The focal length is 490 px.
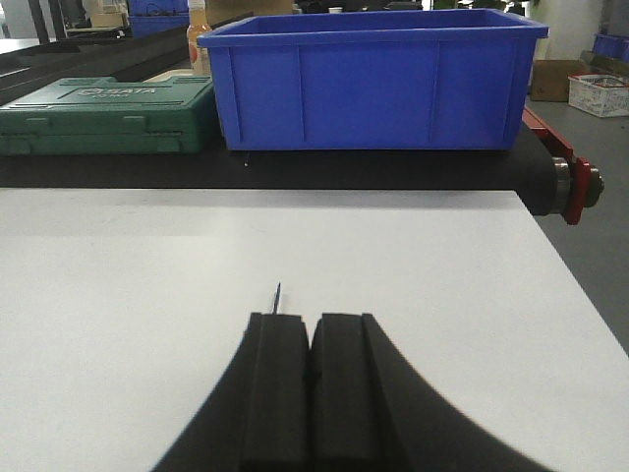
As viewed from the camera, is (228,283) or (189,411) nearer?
(189,411)

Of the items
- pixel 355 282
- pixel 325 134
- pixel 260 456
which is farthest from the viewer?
pixel 325 134

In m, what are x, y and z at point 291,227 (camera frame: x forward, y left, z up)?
(0.620, 0.030, -0.010)

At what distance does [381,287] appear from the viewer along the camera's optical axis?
0.49 meters

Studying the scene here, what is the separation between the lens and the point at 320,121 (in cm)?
73.0

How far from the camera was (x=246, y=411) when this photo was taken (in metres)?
0.08

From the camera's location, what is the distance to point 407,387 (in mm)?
86

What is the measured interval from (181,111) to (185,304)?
1.211 feet

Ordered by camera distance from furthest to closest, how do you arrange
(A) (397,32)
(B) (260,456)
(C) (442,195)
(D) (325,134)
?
(D) (325,134)
(C) (442,195)
(A) (397,32)
(B) (260,456)

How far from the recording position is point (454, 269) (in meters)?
0.52

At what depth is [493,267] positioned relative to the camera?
519 mm

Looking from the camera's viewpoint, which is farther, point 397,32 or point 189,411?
point 397,32

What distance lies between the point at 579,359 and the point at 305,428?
39.1cm

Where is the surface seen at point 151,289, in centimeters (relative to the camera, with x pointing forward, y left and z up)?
(50.6, 16.9, -7.2)

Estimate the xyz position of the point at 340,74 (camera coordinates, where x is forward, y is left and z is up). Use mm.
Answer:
(692, -36, 207)

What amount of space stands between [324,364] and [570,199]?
701mm

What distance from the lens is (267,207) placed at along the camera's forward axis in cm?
67.4

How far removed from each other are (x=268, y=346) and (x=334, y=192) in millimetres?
621

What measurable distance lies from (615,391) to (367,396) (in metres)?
0.36

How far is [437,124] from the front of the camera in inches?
27.94

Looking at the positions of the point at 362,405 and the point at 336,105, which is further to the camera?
the point at 336,105

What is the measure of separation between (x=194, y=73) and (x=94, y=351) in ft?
2.99

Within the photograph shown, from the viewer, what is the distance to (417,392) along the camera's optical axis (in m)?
0.09
